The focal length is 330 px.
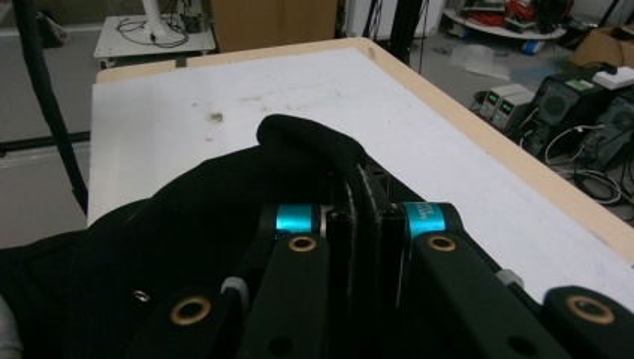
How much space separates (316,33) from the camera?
6.733 feet

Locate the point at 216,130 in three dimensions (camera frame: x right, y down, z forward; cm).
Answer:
(-14.4, -6.9, 46.6)

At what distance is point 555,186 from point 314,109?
1.163 ft

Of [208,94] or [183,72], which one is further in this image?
[183,72]

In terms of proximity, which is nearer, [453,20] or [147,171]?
[147,171]

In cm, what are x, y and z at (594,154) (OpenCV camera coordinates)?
(127.4, -11.1, 148.1)

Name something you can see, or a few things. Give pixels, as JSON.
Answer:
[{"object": "black cloth", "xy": [329, 159]}]

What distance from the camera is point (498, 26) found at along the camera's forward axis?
253.4 centimetres

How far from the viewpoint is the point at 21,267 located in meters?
0.379

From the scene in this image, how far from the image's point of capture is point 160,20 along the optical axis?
2.037 meters

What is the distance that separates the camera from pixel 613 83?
1338mm

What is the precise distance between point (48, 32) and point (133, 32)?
53.6 cm

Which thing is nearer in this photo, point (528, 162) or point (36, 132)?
point (528, 162)

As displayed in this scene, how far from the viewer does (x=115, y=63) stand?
187.3cm

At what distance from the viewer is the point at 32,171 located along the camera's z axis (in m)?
1.271

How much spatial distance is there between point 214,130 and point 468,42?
9.095 ft

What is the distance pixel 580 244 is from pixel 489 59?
245.1 centimetres

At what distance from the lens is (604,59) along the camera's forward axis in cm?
208.9
